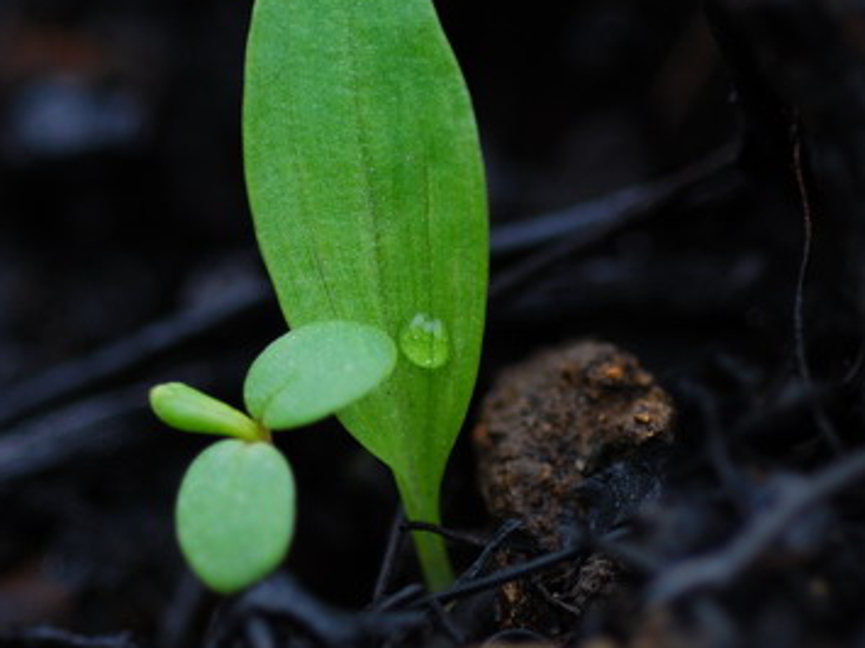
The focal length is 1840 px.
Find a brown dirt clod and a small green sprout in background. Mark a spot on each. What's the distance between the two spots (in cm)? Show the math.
Brown dirt clod: pixel (564, 429), depth ≈ 11.2 cm
Small green sprout in background: pixel (371, 176), depth ≈ 11.1 cm
Gap in the image plane ≈ 1.9 cm
Depth gap = 11.2 - 11.1 = 0.1 cm
Total distance = sqrt(gap in the image plane^2 + depth gap^2) = sqrt(1.9^2 + 0.1^2) = 1.9 cm
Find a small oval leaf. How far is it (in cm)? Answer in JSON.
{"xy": [235, 512], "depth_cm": 9.3}
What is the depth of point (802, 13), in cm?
9.1
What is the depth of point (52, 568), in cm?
12.8
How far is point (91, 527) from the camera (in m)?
0.129
